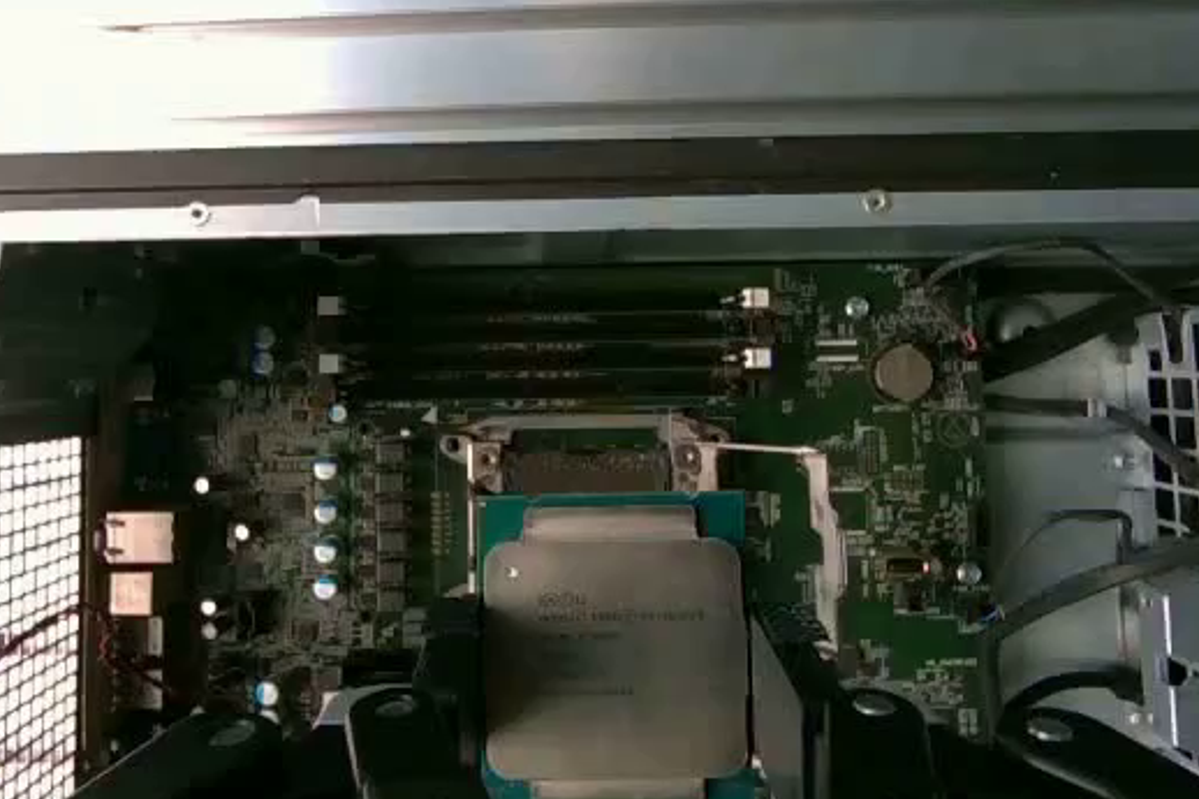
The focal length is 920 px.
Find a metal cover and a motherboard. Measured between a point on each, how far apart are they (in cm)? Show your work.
Metal cover: pixel (614, 640), depth ≈ 14.4 cm
Motherboard: pixel (325, 431), depth ≈ 33.1 cm
Difference across the image ≈ 9.4 cm
Depth difference = 33.1 − 14.4 = 18.7 cm
Straight-line distance = √(difference across the image² + depth difference²) = √(9.4² + 18.7²) = 20.9 cm
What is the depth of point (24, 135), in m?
0.35
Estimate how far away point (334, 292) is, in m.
0.32
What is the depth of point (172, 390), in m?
0.33
